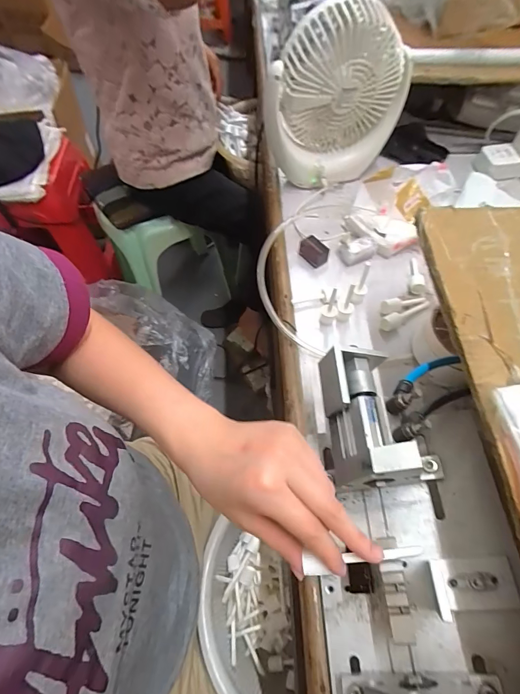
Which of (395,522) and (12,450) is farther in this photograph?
(395,522)

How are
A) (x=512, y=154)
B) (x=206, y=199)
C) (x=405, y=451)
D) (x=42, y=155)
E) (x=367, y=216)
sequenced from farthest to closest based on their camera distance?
1. (x=42, y=155)
2. (x=206, y=199)
3. (x=512, y=154)
4. (x=367, y=216)
5. (x=405, y=451)

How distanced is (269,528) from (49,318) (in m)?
0.214

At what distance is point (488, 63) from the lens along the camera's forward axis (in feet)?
1.861

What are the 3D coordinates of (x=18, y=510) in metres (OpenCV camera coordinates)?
(-0.127, 0.087, 0.191)

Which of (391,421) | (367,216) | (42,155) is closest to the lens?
(391,421)

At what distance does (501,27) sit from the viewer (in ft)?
1.936

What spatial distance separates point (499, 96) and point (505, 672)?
2.787ft

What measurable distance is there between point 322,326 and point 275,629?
1.395 ft

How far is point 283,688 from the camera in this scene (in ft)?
1.513

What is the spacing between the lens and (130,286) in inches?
36.27

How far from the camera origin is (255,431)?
0.829ft

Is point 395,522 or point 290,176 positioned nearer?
point 395,522

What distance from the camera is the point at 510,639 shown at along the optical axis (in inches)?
9.44

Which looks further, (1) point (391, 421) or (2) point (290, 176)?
(2) point (290, 176)

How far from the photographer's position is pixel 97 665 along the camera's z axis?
0.647ft

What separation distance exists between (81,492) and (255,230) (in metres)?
0.819

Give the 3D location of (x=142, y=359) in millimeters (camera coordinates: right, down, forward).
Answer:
(-102, 13, 324)

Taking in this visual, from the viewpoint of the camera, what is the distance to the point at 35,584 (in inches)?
7.17

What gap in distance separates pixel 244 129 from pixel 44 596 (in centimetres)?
105.9

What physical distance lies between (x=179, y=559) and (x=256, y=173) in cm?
87.5

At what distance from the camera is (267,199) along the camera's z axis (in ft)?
2.056

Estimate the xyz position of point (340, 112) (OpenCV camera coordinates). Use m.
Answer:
(0.114, -0.322, 0.531)
